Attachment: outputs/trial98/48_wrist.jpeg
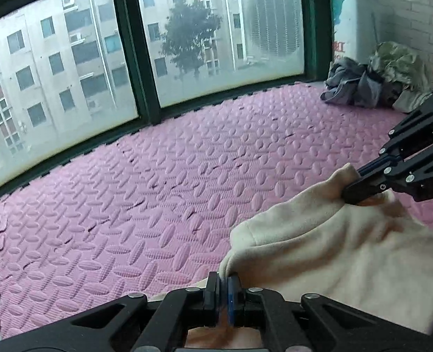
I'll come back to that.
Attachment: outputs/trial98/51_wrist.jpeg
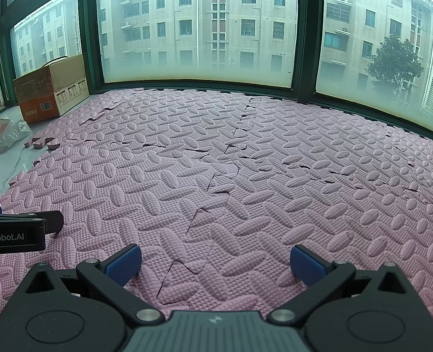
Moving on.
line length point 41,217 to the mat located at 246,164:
0.213m
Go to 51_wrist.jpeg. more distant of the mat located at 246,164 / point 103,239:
the mat located at 246,164
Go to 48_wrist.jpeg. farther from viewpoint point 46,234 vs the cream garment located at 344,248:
point 46,234
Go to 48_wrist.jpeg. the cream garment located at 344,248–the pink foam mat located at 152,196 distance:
0.260m
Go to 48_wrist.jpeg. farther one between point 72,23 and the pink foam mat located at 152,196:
point 72,23
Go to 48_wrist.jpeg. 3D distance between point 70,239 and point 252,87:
0.658m
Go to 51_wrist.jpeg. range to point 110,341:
0.040m
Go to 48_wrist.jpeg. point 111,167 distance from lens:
0.444m
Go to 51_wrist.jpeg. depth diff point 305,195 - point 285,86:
-0.309m
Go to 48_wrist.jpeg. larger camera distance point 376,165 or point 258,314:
point 376,165
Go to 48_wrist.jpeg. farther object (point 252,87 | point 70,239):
point 252,87
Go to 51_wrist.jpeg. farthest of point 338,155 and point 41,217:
point 338,155
